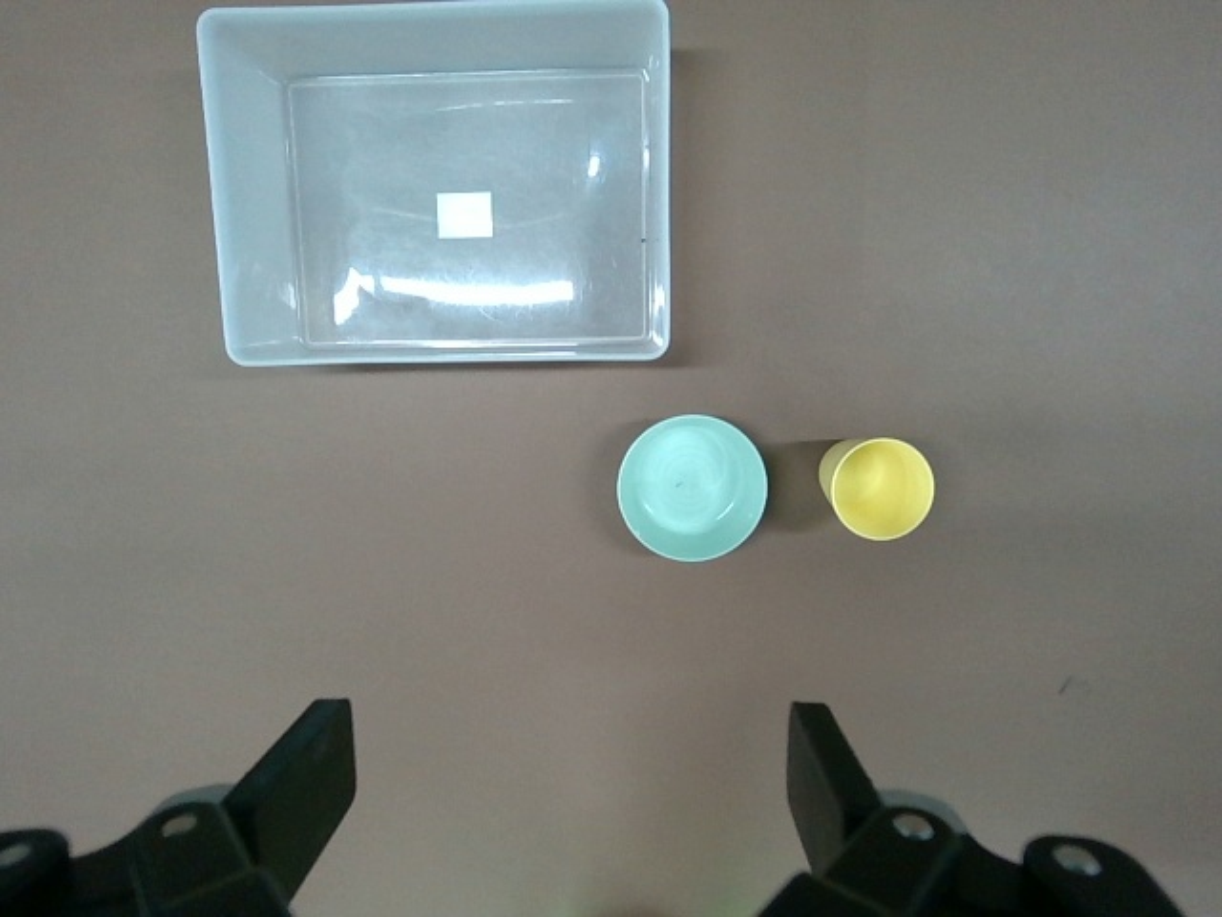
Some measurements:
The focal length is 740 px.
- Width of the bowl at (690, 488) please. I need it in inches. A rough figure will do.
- Approx. 5 inches.
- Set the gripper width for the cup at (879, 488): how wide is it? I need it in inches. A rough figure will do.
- Approx. 3 inches.
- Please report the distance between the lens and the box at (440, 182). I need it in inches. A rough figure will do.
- Approx. 24 inches.
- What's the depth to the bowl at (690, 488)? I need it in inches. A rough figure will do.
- Approx. 25 inches.
